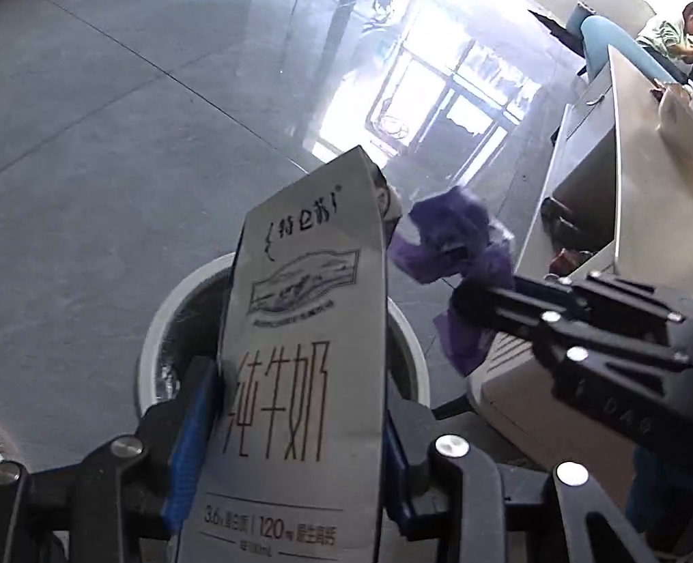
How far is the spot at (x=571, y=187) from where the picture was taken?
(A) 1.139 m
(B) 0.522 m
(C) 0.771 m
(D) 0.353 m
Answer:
C
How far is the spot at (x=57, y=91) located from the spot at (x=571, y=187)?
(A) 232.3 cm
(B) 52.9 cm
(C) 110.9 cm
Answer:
C
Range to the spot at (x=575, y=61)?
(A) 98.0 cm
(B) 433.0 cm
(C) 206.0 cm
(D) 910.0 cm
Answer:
C
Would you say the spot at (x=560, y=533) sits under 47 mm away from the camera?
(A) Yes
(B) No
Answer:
B
